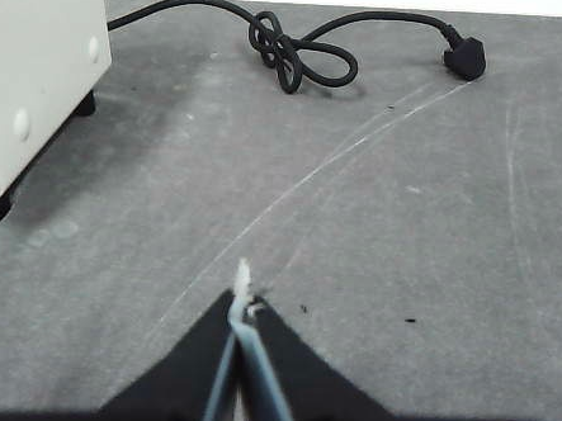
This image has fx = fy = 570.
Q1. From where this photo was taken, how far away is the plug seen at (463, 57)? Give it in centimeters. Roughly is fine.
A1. 52 centimeters

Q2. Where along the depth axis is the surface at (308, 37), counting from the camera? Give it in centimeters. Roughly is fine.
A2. 53 centimeters

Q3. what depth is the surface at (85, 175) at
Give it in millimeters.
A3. 381 millimeters

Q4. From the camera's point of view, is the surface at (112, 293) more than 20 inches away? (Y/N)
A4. N

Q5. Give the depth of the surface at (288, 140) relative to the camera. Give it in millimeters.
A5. 435 millimeters

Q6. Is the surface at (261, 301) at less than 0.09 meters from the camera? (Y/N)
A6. N

